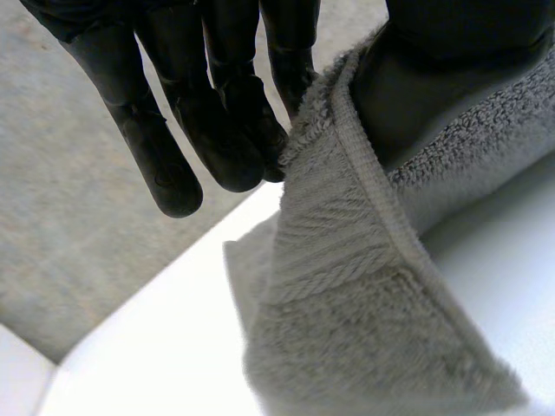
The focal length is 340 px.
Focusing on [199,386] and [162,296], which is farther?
[162,296]

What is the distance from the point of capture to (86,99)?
52.3 centimetres

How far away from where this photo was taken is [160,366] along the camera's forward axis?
356 millimetres

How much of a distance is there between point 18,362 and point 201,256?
29.3 centimetres

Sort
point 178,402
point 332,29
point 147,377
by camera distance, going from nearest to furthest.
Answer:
1. point 178,402
2. point 147,377
3. point 332,29

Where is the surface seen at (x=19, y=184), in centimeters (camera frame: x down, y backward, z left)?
(-4.0, -50.6, 38.9)

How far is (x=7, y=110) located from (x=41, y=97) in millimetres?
48

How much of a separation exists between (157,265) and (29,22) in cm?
41.0

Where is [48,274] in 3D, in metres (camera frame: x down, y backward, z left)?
(0.101, -0.536, 0.366)

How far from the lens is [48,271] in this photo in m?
0.535

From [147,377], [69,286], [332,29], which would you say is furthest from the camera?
[332,29]

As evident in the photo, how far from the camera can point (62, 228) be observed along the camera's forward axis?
53.5 centimetres

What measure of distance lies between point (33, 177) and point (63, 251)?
123 millimetres

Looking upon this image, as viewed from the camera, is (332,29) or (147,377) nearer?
(147,377)

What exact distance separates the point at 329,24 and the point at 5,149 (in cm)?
58.7

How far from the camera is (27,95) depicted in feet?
1.624

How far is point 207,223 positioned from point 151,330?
0.226 meters

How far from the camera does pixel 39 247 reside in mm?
526

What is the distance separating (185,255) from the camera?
59.1 cm

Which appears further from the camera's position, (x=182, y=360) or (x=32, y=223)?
(x=32, y=223)

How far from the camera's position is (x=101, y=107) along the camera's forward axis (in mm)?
532

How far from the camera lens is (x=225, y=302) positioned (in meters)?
0.385

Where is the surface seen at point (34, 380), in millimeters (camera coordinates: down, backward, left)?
(241, -479, 347)
